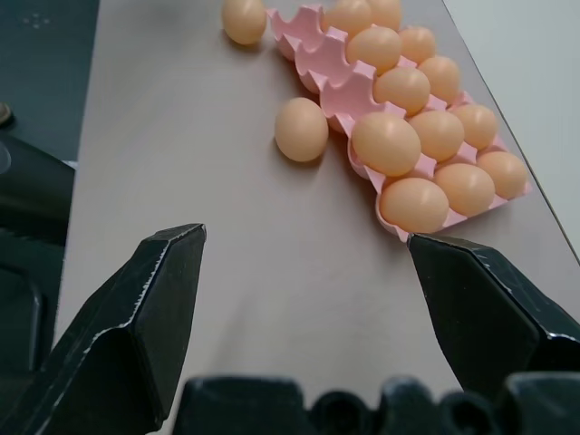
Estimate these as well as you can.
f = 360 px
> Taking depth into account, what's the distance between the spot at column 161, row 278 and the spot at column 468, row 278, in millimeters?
62 mm
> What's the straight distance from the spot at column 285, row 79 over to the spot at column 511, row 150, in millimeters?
220 mm
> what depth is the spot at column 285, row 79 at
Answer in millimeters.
305 mm
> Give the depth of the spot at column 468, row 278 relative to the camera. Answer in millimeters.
74 mm
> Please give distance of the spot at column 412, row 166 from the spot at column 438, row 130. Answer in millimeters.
40 mm
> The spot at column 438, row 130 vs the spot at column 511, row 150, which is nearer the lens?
the spot at column 438, row 130
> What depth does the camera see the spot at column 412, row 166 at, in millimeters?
237 mm
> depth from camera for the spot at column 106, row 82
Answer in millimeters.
258 mm
